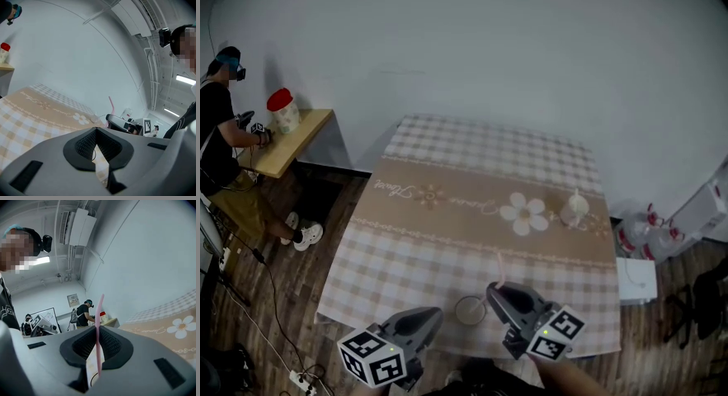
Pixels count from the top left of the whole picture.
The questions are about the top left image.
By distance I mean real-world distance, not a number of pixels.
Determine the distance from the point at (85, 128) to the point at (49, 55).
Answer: Approx. 43.3 inches
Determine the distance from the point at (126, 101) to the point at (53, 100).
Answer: Approx. 75.2 inches
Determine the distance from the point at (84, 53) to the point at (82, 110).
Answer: Approx. 37.2 inches
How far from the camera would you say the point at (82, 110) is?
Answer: Approx. 31.3 inches
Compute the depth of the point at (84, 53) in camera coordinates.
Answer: Approx. 32.7 inches
